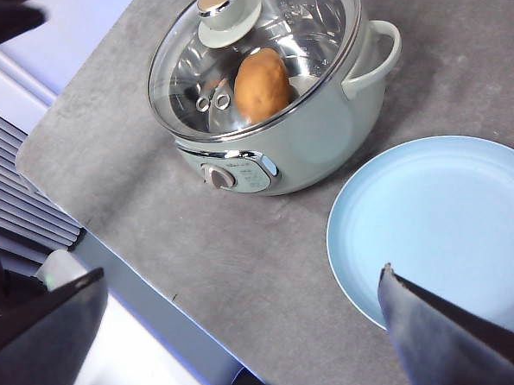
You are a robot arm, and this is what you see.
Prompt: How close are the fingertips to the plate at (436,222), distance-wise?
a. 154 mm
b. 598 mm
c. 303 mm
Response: c.

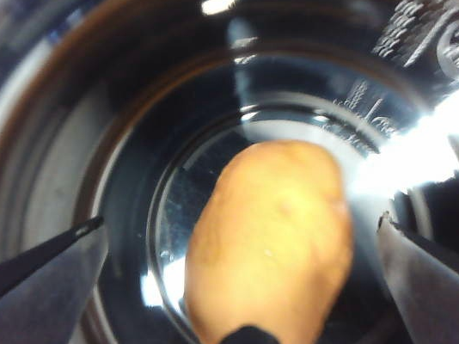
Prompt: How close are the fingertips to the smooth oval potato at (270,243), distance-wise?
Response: 11 mm

